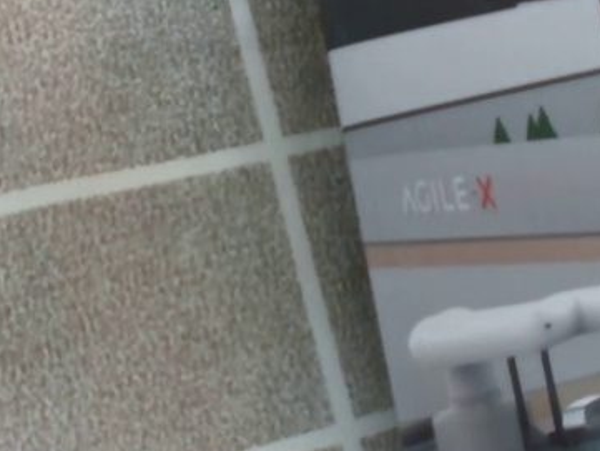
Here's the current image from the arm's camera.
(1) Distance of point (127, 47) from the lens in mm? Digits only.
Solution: 124
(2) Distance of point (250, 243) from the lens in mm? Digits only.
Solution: 126
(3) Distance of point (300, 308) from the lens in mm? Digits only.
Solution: 127
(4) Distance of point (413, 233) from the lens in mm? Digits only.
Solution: 140
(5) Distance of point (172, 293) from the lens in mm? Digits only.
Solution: 121
